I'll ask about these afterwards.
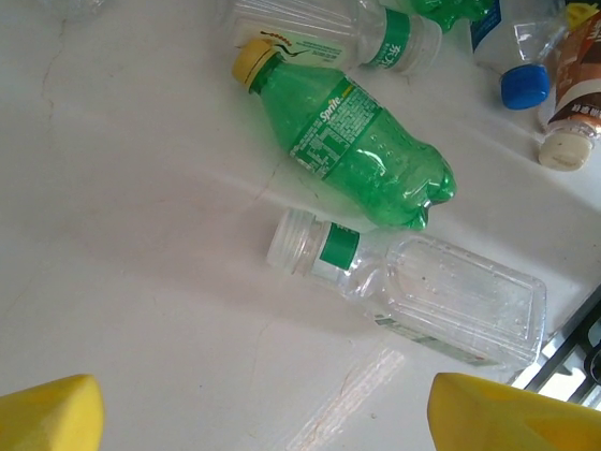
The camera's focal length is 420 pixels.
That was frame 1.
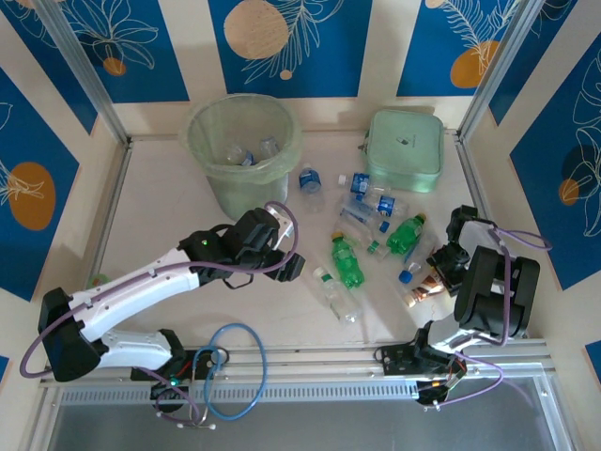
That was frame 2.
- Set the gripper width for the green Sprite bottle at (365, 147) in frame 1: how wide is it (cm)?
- Best guess: 6 cm.
